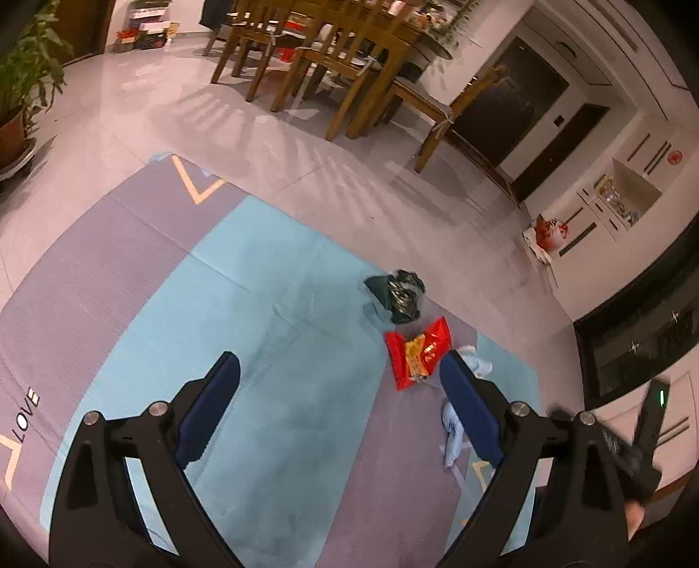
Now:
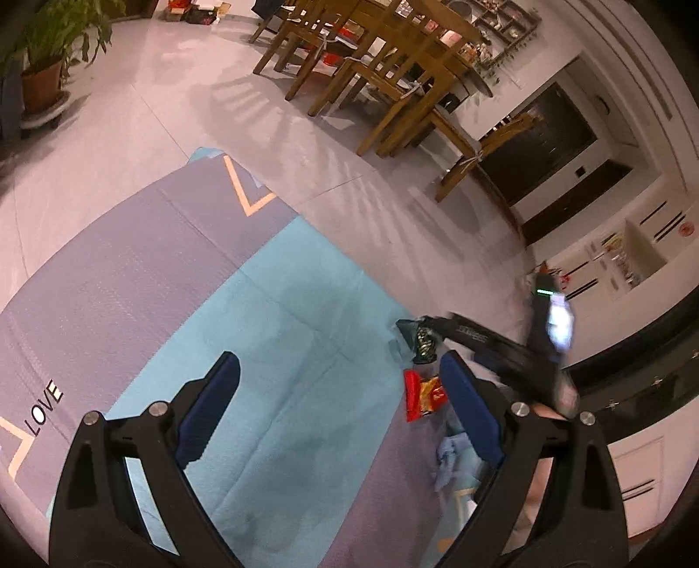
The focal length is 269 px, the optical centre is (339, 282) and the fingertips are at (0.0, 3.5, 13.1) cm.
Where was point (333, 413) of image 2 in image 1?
[305, 387]
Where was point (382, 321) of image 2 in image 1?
[352, 284]
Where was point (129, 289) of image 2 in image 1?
[89, 290]
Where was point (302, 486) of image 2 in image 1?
[282, 471]
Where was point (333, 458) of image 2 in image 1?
[312, 437]
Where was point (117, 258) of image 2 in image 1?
[78, 264]
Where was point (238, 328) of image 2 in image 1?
[191, 310]
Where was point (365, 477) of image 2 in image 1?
[355, 457]
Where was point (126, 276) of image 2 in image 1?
[86, 279]
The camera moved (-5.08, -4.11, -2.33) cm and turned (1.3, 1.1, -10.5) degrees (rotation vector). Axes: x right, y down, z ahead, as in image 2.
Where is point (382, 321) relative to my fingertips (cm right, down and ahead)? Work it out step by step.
Same point in image 1: (352, 284)
Lens distortion: small
Without the rotation = (352, 284) rotated by (-1.3, -1.1, 10.5) degrees = (346, 292)
Disparity in x = 346 - 382 = -36 px
Pixels from centre = 346 - 339 = 7 px
Depth = (focal length * move right - pixels from centre * move ahead) / disparity = (269 * (-5.08) - 7 * (-2.33)) / (-36) = (-1366.52 - (-16.31)) / (-36) = -1350.21 / (-36) = 37.5 cm
Right of the camera: about 6.2 cm
Down from the camera: about 5.6 cm
From the fingertips = (right, down, depth) - fingertips = (6.2, 5.6, 37.5) - (0.0, 3.5, 13.1) = (6.2, 2.1, 24.4) cm
Between the fingers? no
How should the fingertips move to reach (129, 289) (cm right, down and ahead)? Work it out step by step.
Same point in image 1: (89, 290)
Lens distortion: too large to triangulate
Estimated depth: about 20.3 cm
Right of the camera: about -20.4 cm
Down from the camera: about 0.7 cm
From the fingertips = (right, down, depth) - fingertips = (-20.4, 0.7, 20.3) - (0.0, 3.5, 13.1) = (-20.4, -2.8, 7.2) cm
Between the fingers? no
